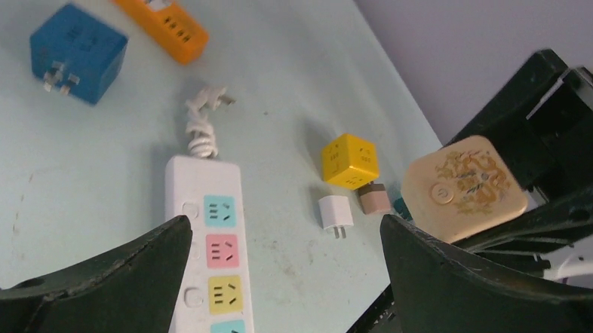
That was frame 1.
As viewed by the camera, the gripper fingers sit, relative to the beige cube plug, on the left.
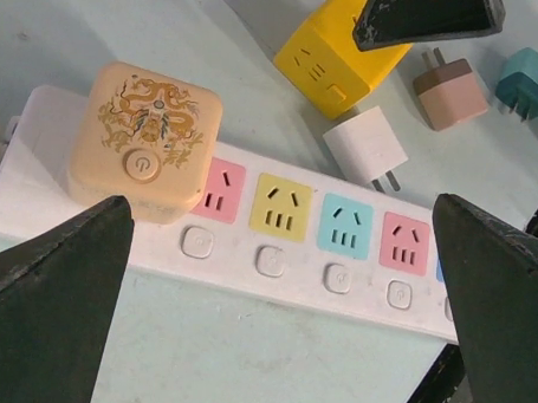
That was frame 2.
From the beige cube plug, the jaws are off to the right as seen in the photo.
